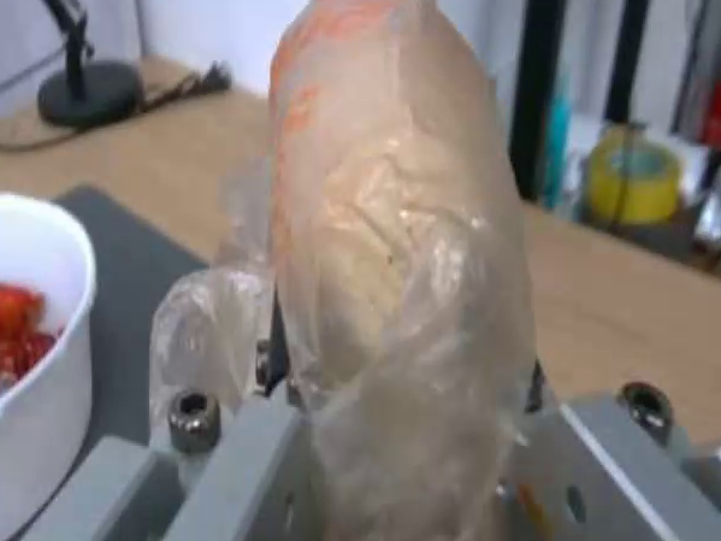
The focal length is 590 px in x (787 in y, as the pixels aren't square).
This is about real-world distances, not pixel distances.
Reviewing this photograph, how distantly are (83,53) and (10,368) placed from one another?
18.40 inches

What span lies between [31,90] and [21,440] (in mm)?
697

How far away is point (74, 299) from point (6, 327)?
0.067 meters

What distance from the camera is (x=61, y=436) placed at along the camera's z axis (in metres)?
0.364

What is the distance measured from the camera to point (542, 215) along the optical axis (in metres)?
0.606

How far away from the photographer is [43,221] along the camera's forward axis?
42.9 centimetres

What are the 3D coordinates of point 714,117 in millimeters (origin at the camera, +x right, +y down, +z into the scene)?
(1340, -438, 2270)

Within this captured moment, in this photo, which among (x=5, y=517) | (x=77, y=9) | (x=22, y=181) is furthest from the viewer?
(x=77, y=9)

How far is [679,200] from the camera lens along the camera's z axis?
848 millimetres

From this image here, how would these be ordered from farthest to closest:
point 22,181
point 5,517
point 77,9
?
point 77,9 → point 22,181 → point 5,517

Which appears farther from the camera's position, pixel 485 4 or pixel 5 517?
pixel 485 4

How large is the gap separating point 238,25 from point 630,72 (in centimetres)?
78.4

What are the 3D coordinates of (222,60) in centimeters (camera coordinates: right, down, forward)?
(-21.1, -23.9, 86.6)

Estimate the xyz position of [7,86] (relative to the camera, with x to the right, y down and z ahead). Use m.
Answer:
(-0.527, -0.206, 0.827)

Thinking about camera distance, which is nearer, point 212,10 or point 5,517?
point 5,517

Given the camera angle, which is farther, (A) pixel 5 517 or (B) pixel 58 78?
(B) pixel 58 78

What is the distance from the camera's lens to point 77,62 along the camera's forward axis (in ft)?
2.512

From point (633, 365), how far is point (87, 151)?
614 mm

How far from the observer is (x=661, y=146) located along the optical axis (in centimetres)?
87.7

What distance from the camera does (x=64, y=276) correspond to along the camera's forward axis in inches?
16.60

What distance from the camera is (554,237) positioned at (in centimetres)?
57.8

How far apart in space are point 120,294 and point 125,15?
54.8 cm

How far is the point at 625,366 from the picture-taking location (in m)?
0.461
